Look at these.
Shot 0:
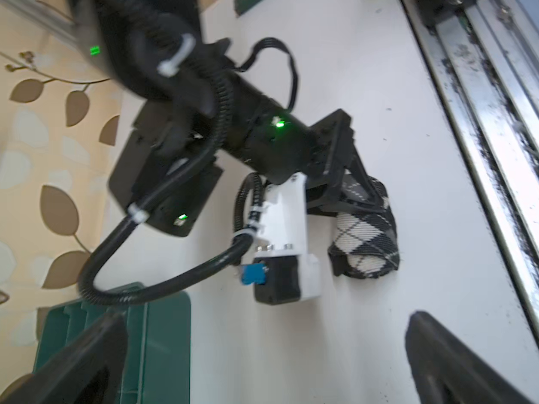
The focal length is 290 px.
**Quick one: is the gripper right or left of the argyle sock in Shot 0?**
left

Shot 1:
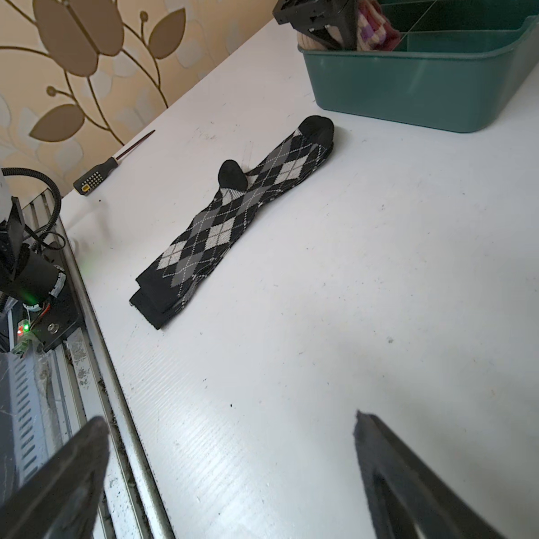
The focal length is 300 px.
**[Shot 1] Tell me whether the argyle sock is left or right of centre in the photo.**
left

